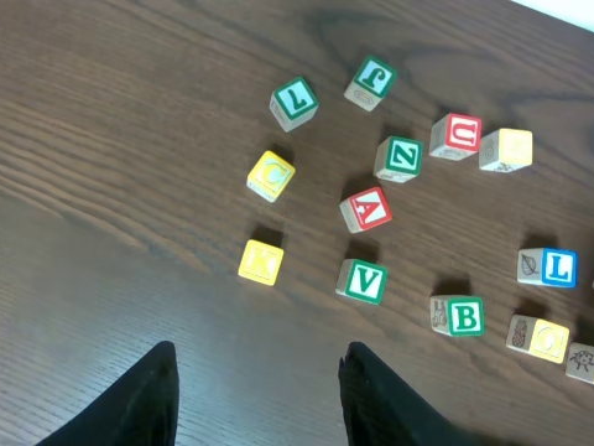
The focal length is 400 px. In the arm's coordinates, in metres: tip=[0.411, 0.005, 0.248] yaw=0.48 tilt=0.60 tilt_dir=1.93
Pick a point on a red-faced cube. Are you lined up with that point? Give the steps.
Red-faced cube: at (365, 208)
Spot straight below the gripper: (231, 302)
Gap right in the image ≈ 0.108 m
Gap up in the image ≈ 0.078 m
Image right, in the arm's axes = (cos(yaw), sin(yaw)) = (cos(0.48), sin(0.48)) = (0.887, 0.462)
Image up, in the arm's axes = (-sin(yaw), cos(yaw)) = (-0.462, 0.887)
Move = gap right × image right + gap up × image up = 0.108 × (0.887, 0.462) + 0.078 × (-0.462, 0.887) = (0.060, 0.119) m
New position = tip + move = (0.411, 0.005) + (0.060, 0.119) = (0.471, 0.124) m
Distance to move = √(0.060² + 0.119²) = 0.133 m
Lined up (within 0.02 m)? 0.133 ≥ 0.02, so no
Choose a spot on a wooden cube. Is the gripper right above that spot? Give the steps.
Wooden cube: at (538, 336)
Spot straight below the gripper: (231, 302)
Gap right in the image ≈ 0.252 m
Gap up in the image ≈ -0.025 m
Image right, in the arm's axes = (cos(yaw), sin(yaw)) = (cos(0.48), sin(0.48)) = (0.887, 0.462)
Image up, in the arm's axes = (-sin(yaw), cos(yaw)) = (-0.462, 0.887)
Move = gap right × image right + gap up × image up = 0.252 × (0.887, 0.462) + (-0.025) × (-0.462, 0.887) = (0.235, 0.094) m
New position = tip + move = (0.411, 0.005) + (0.235, 0.094) = (0.646, 0.099) m
Distance to move = √(0.235² + 0.094²) = 0.253 m
Lined up (within 0.02 m)? 0.253 ≥ 0.02, so no
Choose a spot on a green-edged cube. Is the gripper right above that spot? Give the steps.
Green-edged cube: at (361, 276)
Spot straight below the gripper: (231, 302)
Gap right in the image ≈ 0.104 m
Gap up in the image ≈ 0.022 m
Image right, in the arm's axes = (cos(yaw), sin(yaw)) = (cos(0.48), sin(0.48)) = (0.887, 0.462)
Image up, in the arm's axes = (-sin(yaw), cos(yaw)) = (-0.462, 0.887)
Move = gap right × image right + gap up × image up = 0.104 × (0.887, 0.462) + 0.022 × (-0.462, 0.887) = (0.082, 0.068) m
New position = tip + move = (0.411, 0.005) + (0.082, 0.068) = (0.493, 0.073) m
Distance to move = √(0.082² + 0.068²) = 0.107 m
Lined up (within 0.02 m)? 0.107 ≥ 0.02, so no
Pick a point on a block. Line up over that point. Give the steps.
Block: at (370, 86)
Spot straight below the gripper: (231, 302)
Gap right in the image ≈ 0.115 m
Gap up in the image ≈ 0.185 m
Image right, in the arm's axes = (cos(yaw), sin(yaw)) = (cos(0.48), sin(0.48)) = (0.887, 0.462)
Image up, in the arm's axes = (-sin(yaw), cos(yaw)) = (-0.462, 0.887)
Move = gap right × image right + gap up × image up = 0.115 × (0.887, 0.462) + 0.185 × (-0.462, 0.887) = (0.017, 0.217) m
New position = tip + move = (0.411, 0.005) + (0.017, 0.217) = (0.428, 0.222) m
Distance to move = √(0.017² + 0.217²) = 0.218 m
Lined up to begin with (within 0.02 m)? 0.218 ≥ 0.02, so no
